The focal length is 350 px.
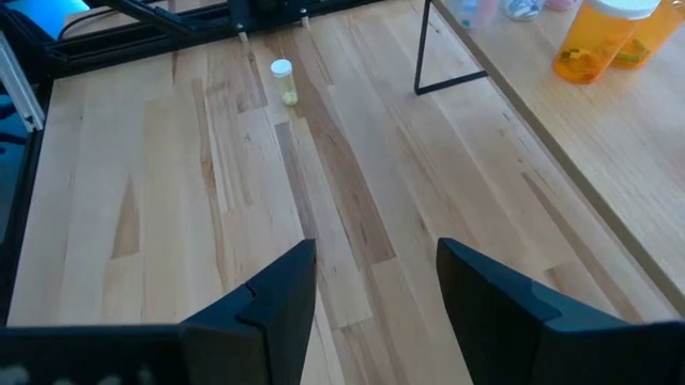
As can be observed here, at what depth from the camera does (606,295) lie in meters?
0.34

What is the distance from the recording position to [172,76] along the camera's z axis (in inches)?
20.86

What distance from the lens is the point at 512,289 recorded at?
7.1 cm

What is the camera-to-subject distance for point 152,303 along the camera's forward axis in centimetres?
35.4

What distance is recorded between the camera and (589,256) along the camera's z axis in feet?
1.18

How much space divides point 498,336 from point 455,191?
0.35 metres

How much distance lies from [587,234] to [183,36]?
0.63 metres

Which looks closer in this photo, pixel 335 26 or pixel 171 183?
pixel 171 183

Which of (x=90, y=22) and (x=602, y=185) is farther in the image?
(x=90, y=22)

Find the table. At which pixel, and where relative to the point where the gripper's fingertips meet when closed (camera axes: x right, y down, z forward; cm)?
[161,203], offset (-23.7, -0.8, 30.5)

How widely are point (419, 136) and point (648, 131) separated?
235 millimetres

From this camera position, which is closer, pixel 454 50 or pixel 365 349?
pixel 365 349

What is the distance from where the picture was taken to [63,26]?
59.5 centimetres

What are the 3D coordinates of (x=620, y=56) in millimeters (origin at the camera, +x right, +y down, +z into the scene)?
(225, -116, 285)

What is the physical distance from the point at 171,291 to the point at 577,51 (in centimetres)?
43.2

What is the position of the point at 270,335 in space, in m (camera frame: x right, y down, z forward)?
(-0.014, 0.025, 0.062)

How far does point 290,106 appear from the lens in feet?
1.60

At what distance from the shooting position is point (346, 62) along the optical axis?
528 mm
